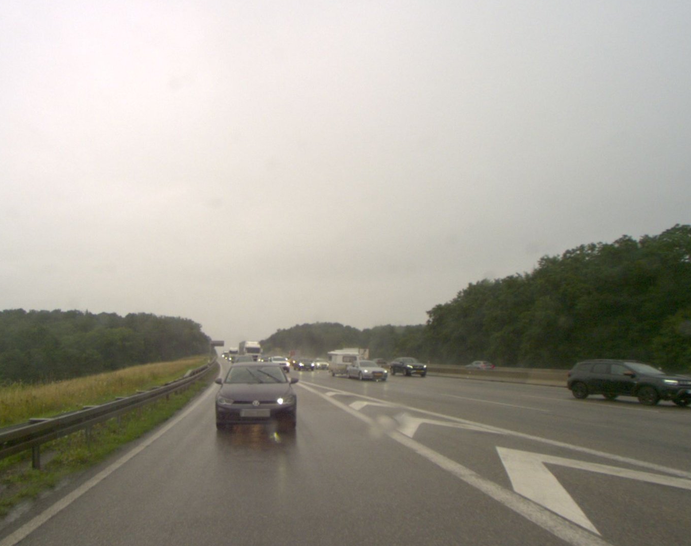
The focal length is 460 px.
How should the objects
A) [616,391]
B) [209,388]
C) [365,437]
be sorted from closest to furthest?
[365,437] → [616,391] → [209,388]

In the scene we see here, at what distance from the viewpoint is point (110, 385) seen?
69.8 feet

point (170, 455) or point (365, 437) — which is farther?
point (365, 437)

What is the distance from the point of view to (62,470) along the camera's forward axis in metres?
5.85

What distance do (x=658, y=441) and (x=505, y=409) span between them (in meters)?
5.46

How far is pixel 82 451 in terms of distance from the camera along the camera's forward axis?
6969mm

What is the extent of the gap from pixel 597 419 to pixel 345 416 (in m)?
6.78

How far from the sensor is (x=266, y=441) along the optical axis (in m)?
8.64

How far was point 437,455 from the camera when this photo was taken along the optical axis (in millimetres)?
7511

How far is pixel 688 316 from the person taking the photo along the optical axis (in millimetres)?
69029

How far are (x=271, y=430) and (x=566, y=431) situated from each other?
255 inches

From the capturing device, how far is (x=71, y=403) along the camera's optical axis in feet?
45.9

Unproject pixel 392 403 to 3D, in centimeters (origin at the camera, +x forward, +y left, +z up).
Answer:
(1584, -149, -448)

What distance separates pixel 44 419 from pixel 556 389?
66.2 ft

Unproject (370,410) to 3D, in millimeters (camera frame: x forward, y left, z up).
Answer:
(13765, -654, -4157)

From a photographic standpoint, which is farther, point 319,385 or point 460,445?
point 319,385

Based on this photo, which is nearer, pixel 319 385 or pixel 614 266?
pixel 319 385

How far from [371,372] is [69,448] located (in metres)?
26.3

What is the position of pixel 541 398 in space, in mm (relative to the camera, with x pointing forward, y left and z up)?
(20291, -7905, -5347)

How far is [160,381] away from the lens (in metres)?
26.8

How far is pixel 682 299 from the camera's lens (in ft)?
260

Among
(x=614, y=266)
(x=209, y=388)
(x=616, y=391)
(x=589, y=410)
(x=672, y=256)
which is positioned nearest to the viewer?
(x=589, y=410)

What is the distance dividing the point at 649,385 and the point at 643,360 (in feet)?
244
